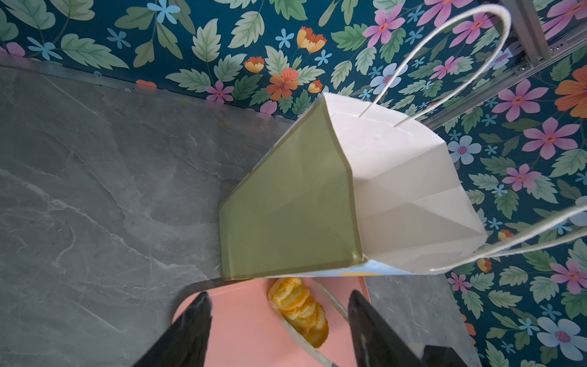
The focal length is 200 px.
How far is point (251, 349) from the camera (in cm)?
30.1
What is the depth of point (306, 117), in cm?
15.9
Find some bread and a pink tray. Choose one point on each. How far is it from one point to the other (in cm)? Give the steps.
Bread: pixel (290, 298), depth ≈ 31.6 cm
Pink tray: pixel (251, 340), depth ≈ 30.5 cm
Offset across the image ≈ 7.9 cm
Depth offset = 31.6 - 30.5 = 1.1 cm
Distance = √(offset across the image² + depth offset²) = √(7.9² + 1.1²) = 8.0 cm
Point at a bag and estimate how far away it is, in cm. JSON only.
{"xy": [351, 202], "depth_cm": 12.1}
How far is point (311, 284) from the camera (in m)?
0.392
